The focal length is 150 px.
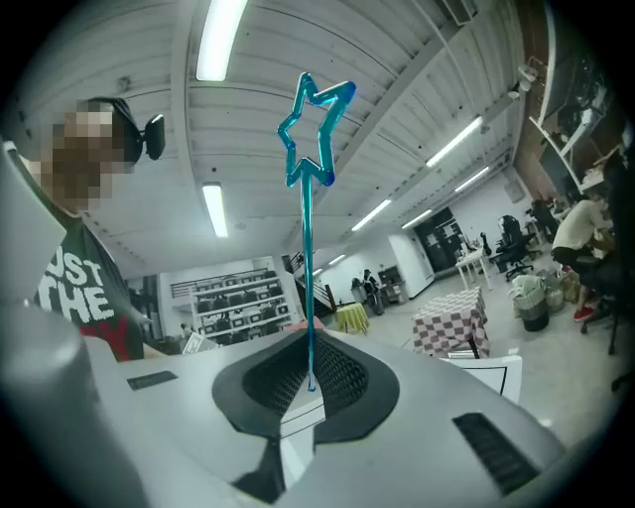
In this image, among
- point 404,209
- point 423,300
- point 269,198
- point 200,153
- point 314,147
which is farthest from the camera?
point 404,209

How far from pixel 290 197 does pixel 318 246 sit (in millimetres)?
2469

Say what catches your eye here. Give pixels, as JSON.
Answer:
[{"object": "stick", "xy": [306, 257]}]

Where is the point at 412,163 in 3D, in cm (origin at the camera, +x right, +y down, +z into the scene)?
(192.5, -182.9, 243.9)

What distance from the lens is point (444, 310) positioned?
1.105m

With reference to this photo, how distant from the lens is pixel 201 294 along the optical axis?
2675 millimetres

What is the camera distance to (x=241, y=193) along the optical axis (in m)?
2.077

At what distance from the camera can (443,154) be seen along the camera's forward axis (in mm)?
1744

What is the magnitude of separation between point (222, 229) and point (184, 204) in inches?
28.28

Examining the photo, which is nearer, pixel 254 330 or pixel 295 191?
pixel 295 191

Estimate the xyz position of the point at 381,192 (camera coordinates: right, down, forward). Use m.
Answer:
(1.557, -1.465, 3.269)

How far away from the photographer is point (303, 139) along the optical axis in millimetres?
1571

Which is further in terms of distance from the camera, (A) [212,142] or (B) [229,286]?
(B) [229,286]

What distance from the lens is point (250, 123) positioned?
3.885ft

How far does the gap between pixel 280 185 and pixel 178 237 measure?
2264mm

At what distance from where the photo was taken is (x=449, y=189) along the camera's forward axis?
3797mm

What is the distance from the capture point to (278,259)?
13.206 ft

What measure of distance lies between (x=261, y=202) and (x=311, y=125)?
147.0 centimetres
